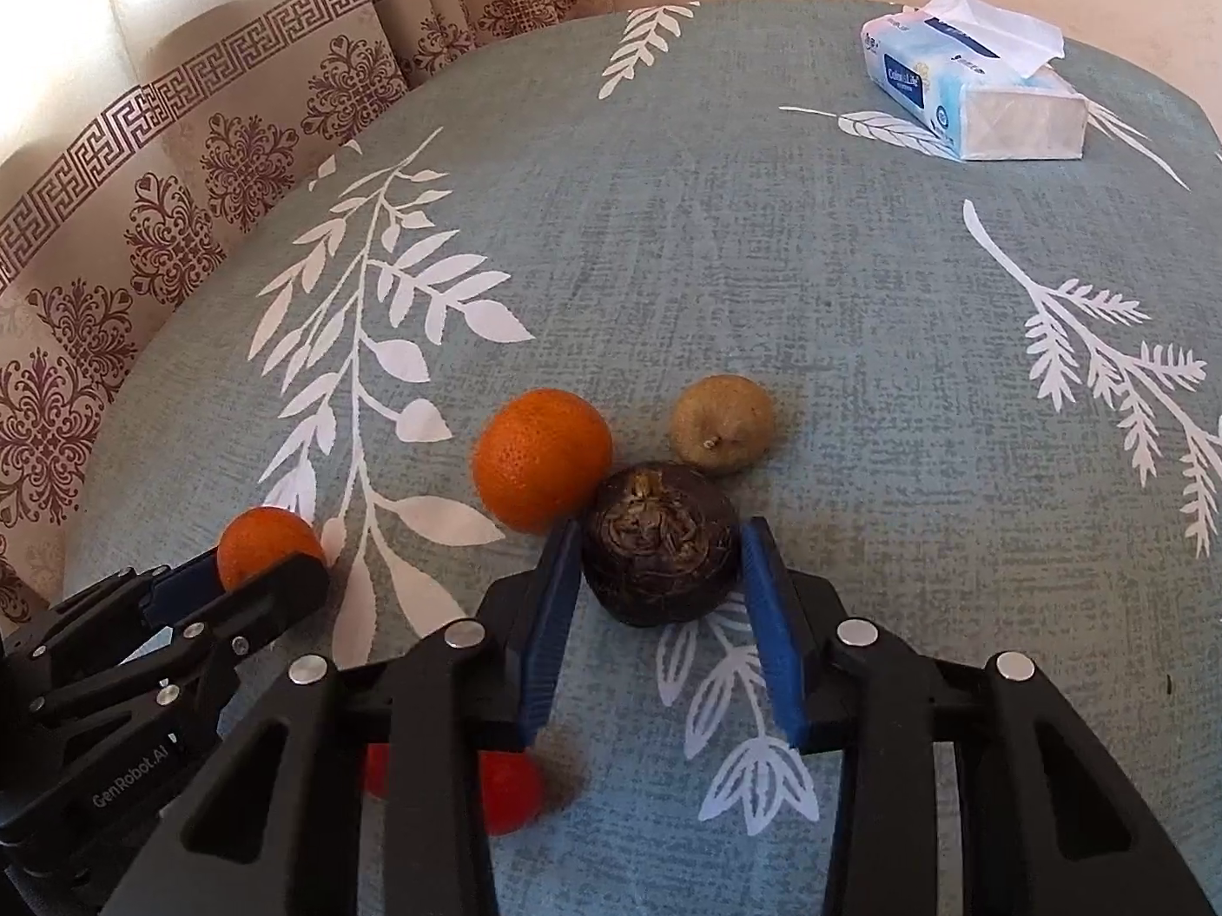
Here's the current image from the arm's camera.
**If a depth image from this camera shows near things brighter, would the dark brown round fruit near (660, 557) appear brighter than the tissue pack?**
Yes.

**Is it wrong to say that the dark brown round fruit near (660, 557) sits left of the tissue pack from the camera's point of view?**
No.

**If a robot mixed up left and right and fetched what it thought was the left one of the tissue pack and the dark brown round fruit near (660, 557) in this image, which would it bring, the tissue pack or the dark brown round fruit near (660, 557)?**
The tissue pack.

**Trimming the picture strip by strip from its top, does the dark brown round fruit near (660, 557) survive longer than the tissue pack?**
Yes.

